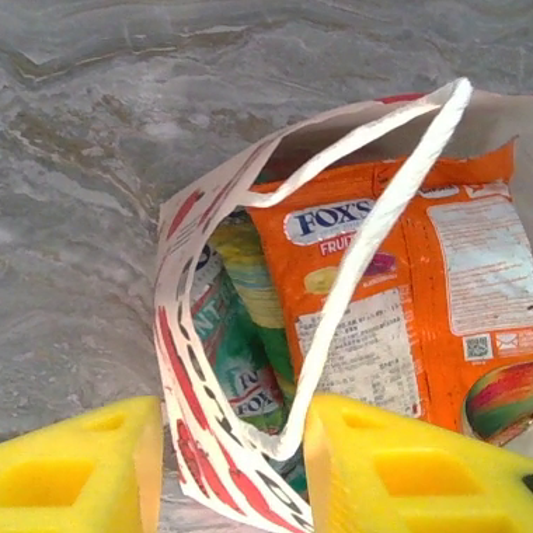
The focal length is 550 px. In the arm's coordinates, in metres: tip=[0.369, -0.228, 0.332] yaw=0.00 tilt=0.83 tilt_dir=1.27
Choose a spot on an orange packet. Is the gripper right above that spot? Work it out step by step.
Orange packet: at (441, 286)
Spot straight below the gripper: (89, 411)
Error right in the image: about 0.127 m
Error up in the image: about 0.052 m
Image right, in the arm's axes = (cos(yaw), sin(yaw)) = (cos(0.00), sin(0.00)) = (1.000, 0.000)
Image up, in the arm's axes = (-sin(yaw), cos(yaw)) = (0.000, 1.000)
Move = error right * image right + error up * image up = 0.127 * (1.000, 0.000) + 0.052 * (0.000, 1.000) = (0.127, 0.052) m
Goal = tip + move = (0.369, -0.228) + (0.127, 0.052) = (0.496, -0.176) m
Length of the move = sqrt(0.127^2 + 0.052^2) = 0.137 m
Lined up (within 0.02 m)? 0.137 >= 0.02, so no
